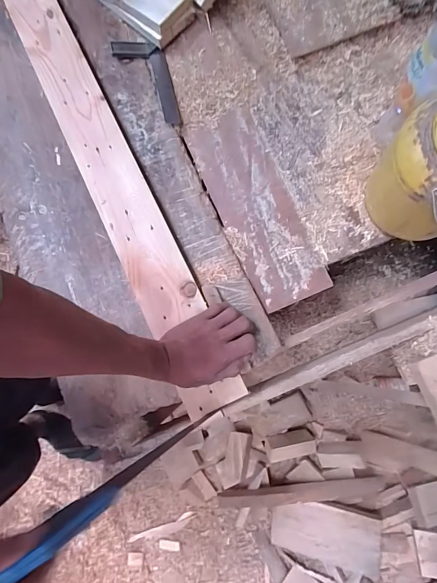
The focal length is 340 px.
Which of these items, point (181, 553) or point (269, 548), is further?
point (181, 553)

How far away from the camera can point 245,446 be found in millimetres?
891

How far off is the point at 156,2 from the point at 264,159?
0.34m

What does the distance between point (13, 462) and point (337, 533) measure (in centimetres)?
78.1

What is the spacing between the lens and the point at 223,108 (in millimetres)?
644

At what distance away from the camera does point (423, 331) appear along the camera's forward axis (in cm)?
56.3

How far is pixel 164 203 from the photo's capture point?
601 millimetres

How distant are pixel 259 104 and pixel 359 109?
0.19 metres

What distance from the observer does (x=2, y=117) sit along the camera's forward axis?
653 mm

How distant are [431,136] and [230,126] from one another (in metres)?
0.36

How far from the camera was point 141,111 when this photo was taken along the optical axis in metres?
0.63

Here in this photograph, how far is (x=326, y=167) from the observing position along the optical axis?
2.008 ft

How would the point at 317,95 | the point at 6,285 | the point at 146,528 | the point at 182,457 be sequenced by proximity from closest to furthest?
the point at 6,285 → the point at 317,95 → the point at 182,457 → the point at 146,528

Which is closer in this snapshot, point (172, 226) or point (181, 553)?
point (172, 226)

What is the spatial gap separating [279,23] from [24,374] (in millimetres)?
733

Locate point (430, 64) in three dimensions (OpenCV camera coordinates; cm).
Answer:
(26.3, -28.1, 41.0)

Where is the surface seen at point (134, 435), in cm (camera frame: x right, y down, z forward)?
(-14.5, 25.3, 60.1)

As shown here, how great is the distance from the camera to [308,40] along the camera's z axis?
624 millimetres

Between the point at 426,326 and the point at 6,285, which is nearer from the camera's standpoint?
the point at 6,285

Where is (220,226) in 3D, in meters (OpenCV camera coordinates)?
(0.005, -0.116, 0.606)

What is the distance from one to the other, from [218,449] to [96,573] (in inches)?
25.16

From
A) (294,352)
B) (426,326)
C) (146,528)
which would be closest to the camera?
(426,326)

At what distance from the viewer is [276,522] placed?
92.3cm
